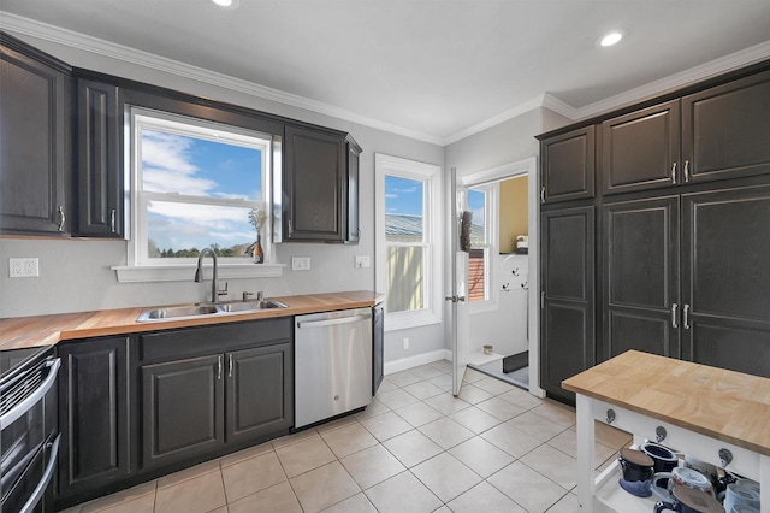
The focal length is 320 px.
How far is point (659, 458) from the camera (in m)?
1.370
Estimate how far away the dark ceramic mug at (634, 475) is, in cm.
126.4
